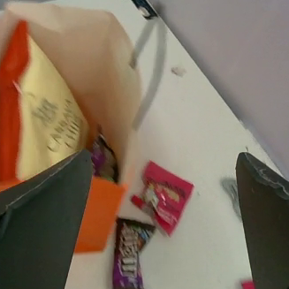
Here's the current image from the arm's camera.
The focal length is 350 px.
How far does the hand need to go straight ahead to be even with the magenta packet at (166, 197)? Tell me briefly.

Around 0.179 m to go.

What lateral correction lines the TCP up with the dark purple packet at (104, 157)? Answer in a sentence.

My estimate is 0.085 m to the left.

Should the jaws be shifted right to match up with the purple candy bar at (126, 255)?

No

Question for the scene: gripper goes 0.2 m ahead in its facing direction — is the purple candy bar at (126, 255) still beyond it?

No

